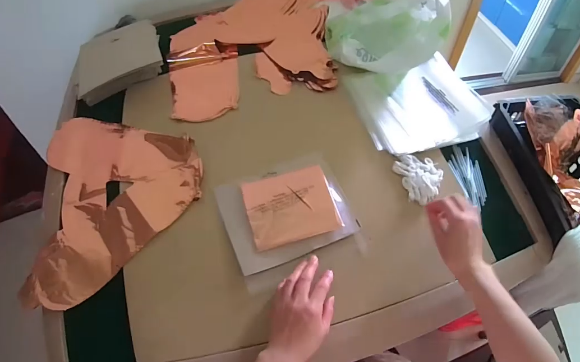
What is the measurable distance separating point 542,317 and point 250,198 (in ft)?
2.856

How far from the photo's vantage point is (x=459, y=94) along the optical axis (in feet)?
2.212

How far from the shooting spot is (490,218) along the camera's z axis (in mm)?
540

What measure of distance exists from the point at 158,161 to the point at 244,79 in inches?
10.13

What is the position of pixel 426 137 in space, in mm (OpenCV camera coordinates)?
(253, -83, 605)

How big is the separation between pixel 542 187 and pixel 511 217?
0.307 feet

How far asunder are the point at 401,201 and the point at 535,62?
2058mm

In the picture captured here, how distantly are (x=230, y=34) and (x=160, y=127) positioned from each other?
0.314m

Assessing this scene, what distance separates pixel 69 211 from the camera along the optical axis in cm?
55.0

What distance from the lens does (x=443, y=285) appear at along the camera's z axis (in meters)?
0.466

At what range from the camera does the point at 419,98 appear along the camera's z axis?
66.4 cm

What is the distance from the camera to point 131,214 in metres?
0.540

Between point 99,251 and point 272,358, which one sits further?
point 99,251

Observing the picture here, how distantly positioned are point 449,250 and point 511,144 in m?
0.329

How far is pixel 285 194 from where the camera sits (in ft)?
1.814

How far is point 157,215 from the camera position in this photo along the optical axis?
53.8 centimetres

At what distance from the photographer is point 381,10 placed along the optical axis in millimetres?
641

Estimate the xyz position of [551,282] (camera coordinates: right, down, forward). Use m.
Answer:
(0.499, 0.198, 0.501)

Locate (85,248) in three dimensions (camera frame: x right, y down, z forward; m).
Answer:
(-0.354, 0.114, 0.509)
